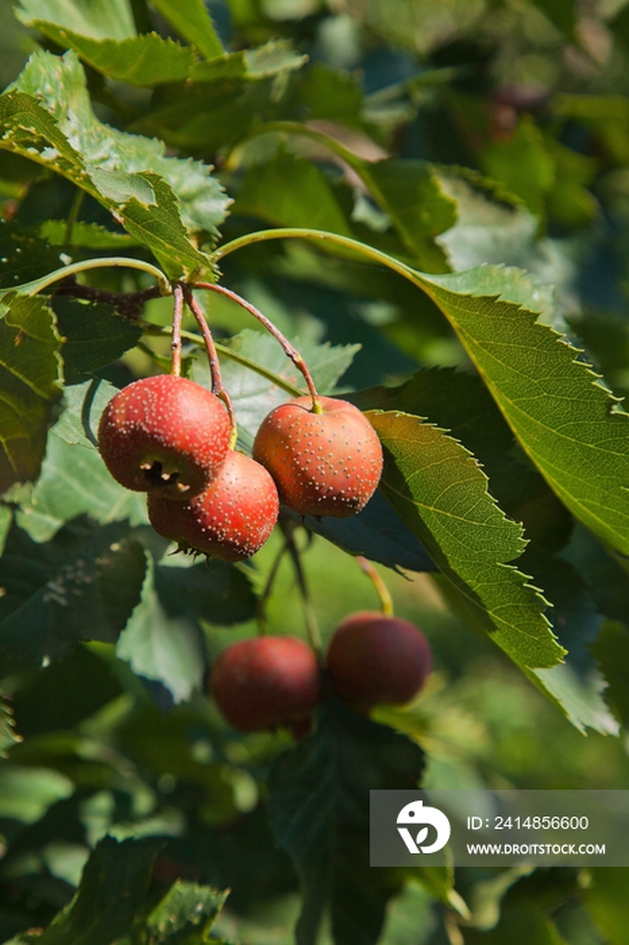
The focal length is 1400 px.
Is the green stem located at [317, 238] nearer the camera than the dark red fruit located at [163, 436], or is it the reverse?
dark red fruit
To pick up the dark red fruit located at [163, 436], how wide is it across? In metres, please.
0.016
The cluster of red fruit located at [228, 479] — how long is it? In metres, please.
0.037
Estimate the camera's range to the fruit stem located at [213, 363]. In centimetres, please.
19.0
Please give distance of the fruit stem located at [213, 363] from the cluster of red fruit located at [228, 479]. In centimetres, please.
1.7
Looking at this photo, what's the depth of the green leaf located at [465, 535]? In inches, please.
7.9
